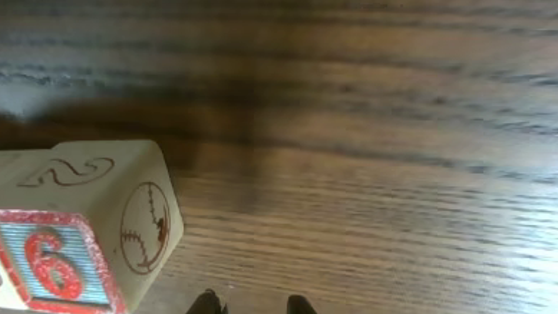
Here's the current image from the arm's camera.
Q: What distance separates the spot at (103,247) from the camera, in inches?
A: 3.6 in
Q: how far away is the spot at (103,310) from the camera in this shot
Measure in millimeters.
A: 98 mm
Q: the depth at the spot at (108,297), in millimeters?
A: 96 mm
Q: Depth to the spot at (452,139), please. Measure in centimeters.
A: 9.4 cm
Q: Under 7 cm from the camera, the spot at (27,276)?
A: no
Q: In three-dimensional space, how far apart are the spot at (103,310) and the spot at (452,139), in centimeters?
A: 8.0 cm
